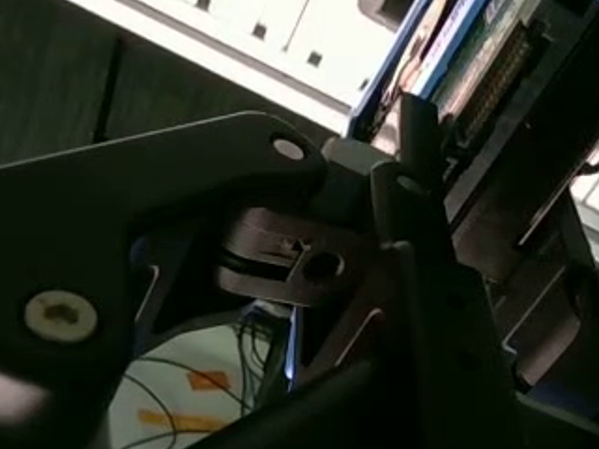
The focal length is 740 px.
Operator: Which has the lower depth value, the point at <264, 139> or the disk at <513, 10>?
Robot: The point at <264, 139>
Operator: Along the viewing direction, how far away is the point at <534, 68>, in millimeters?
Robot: 129 millimeters
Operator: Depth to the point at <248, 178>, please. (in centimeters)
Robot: 10 centimeters
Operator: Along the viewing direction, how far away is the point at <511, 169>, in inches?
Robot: 5 inches
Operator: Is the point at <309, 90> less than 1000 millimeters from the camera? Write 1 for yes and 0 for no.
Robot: 1
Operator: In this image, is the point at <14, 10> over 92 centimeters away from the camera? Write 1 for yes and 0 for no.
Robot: 1
